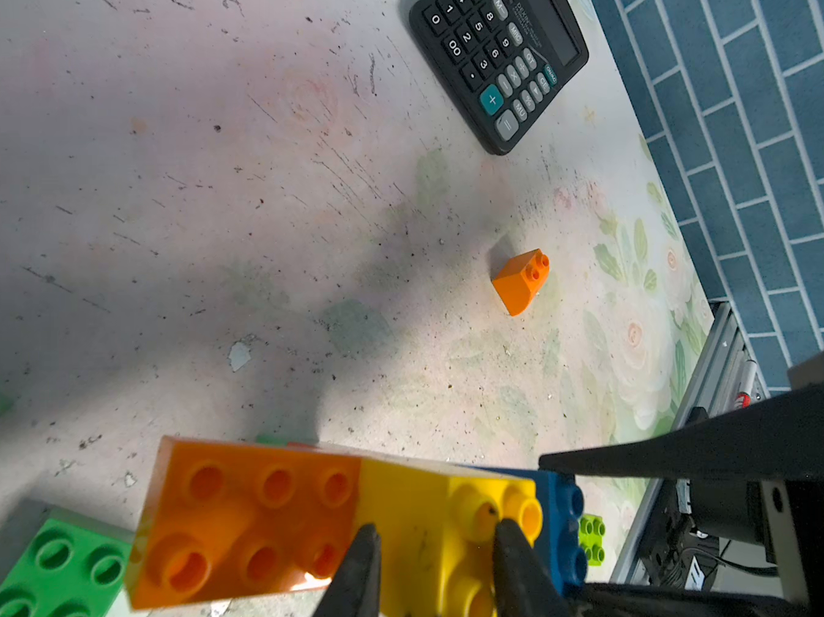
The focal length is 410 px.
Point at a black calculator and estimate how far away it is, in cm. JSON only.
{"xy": [497, 32], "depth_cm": 32.3}
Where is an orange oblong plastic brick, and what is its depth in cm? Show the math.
Pixel: (521, 278)
Opposite edges: (503, 301), (544, 254)
Size in the image = sqrt((544 - 503)^2 + (301 - 254)^2) = 62 px
True size: about 4.3 cm
Depth = focal length * true size / size in the image = 410 * 4.3 / 62 = 28.4 cm
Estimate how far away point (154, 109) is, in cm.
18.7
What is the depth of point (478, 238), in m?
0.303
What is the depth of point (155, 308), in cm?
17.5
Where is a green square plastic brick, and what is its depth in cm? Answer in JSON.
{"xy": [60, 586], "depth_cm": 13.1}
